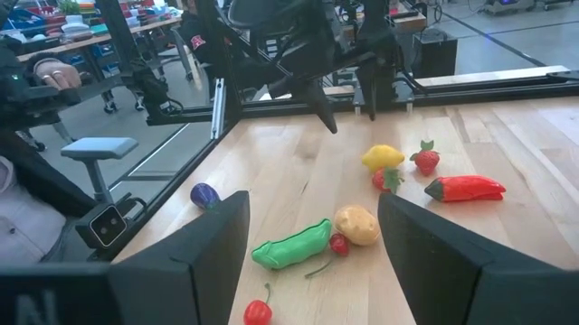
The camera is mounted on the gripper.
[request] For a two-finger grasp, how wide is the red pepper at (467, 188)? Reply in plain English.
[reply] The breadth of the red pepper at (467, 188) is about 0.029 m.
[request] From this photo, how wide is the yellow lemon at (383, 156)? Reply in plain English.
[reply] Measured across, the yellow lemon at (383, 156) comes to 0.034 m.
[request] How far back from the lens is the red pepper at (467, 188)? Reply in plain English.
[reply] The z-distance from the camera to the red pepper at (467, 188) is 0.352 m.
